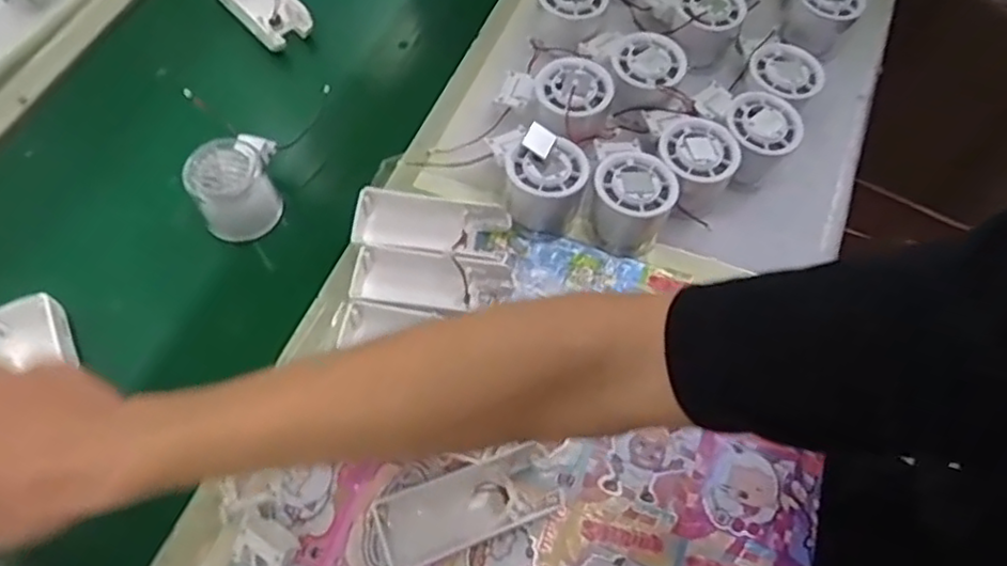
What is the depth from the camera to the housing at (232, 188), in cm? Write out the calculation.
Opposite edges: (237, 136), (236, 243)
Real size across the line of sight: about 8.2 cm
Apparent size = sqrt((237 - 236)^2 + (243 - 136)^2) = 107 px
Focal length: about 690 px
Distance = focal length * real size / apparent size = 690 * 8.2 / 107 = 52.9 cm
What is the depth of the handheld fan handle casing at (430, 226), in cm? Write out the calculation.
Opposite edges: (355, 206), (508, 228)
Real size across the line of sight: about 11.2 cm
Apparent size = sqrt((508 - 355)^2 + (228 - 206)^2) = 155 px
Distance = focal length * real size / apparent size = 690 * 11.2 / 155 = 49.9 cm
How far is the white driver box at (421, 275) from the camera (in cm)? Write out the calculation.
Opposite edges: (354, 264), (512, 286)
Real size across the line of sight: about 11.1 cm
Apparent size = sqrt((512 - 354)^2 + (286 - 264)^2) = 160 px
Distance = focal length * real size / apparent size = 690 * 11.1 / 160 = 47.9 cm
